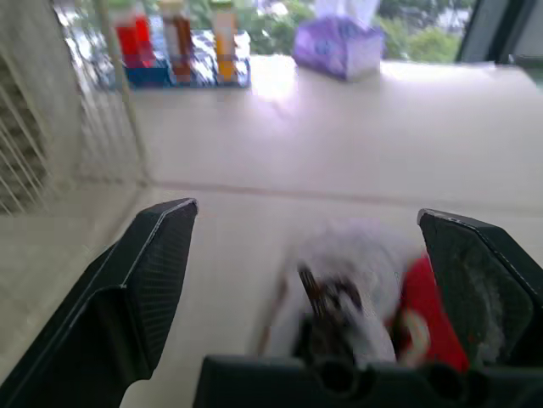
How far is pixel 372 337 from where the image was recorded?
133 millimetres

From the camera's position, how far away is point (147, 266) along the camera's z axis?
66 millimetres

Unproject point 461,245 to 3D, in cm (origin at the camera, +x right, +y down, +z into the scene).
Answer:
(4.7, 1.1, 7.8)

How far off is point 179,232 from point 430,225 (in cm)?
7.1

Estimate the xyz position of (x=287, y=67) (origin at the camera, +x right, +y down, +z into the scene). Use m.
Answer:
(0.032, -0.231, 0.559)

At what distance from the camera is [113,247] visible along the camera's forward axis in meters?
0.067

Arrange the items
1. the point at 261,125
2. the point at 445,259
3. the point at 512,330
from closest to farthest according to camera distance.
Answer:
the point at 512,330
the point at 445,259
the point at 261,125

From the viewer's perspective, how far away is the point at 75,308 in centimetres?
5.6

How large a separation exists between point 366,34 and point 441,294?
0.476m

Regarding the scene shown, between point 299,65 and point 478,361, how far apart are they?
554 mm

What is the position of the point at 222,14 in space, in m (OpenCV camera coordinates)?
(-0.062, -0.258, 0.444)

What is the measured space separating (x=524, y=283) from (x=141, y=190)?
0.295 metres

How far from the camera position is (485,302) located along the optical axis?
6.8 centimetres

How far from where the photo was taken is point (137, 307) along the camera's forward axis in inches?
2.42

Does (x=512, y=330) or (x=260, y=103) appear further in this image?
(x=260, y=103)

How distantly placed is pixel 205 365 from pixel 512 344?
5.8 cm

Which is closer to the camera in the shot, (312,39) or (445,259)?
(445,259)

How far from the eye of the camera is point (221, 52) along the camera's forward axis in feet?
1.535

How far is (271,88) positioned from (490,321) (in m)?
0.469

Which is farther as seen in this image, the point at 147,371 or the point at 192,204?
the point at 192,204

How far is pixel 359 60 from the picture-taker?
48.1 centimetres

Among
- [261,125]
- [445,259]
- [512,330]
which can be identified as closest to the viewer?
[512,330]

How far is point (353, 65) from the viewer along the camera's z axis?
1.583 feet
